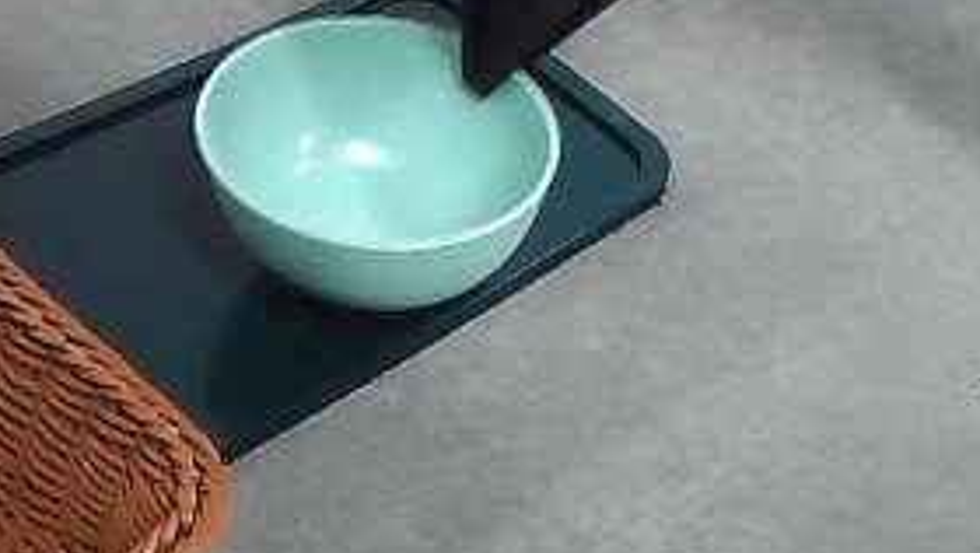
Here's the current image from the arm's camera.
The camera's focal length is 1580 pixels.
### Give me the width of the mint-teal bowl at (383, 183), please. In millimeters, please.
124 mm

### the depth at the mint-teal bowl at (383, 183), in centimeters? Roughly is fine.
60 cm

